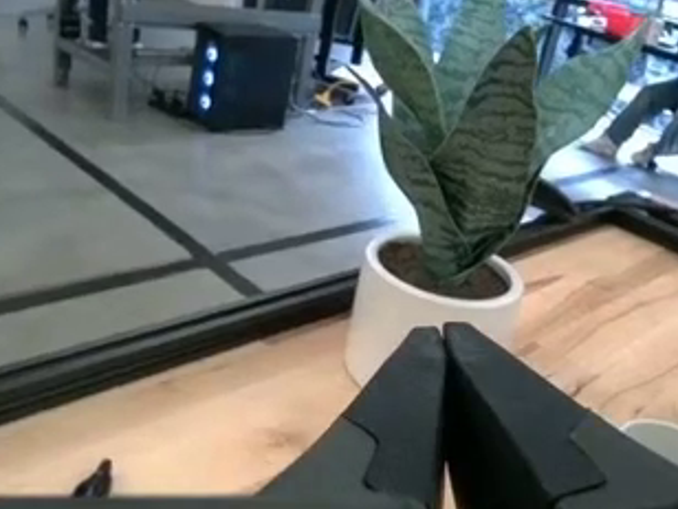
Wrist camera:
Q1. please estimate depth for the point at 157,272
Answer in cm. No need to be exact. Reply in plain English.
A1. Estimated at 211cm.

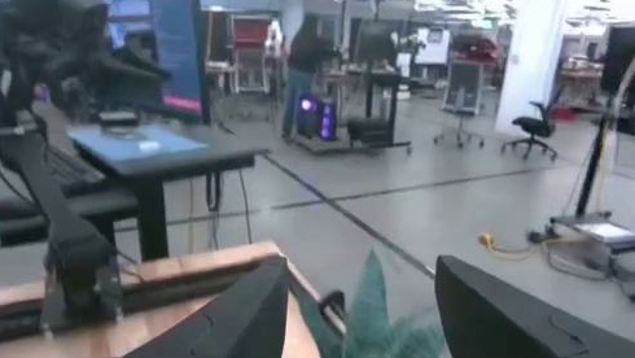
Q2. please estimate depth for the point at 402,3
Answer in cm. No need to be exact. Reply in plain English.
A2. Estimated at 512cm.

